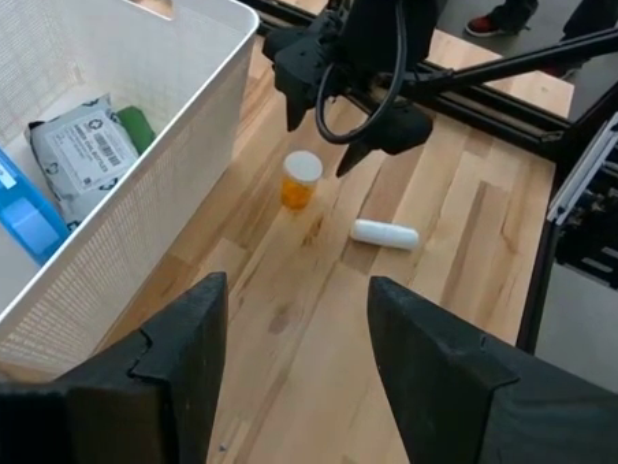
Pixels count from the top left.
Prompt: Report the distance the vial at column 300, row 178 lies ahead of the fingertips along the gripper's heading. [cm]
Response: 40.0

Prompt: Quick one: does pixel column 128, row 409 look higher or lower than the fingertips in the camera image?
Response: Lower

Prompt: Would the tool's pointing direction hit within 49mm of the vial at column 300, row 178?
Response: No

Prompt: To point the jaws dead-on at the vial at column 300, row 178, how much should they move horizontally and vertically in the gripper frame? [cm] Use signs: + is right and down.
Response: [2.9, 7.3]

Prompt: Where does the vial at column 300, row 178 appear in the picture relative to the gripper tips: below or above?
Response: Above

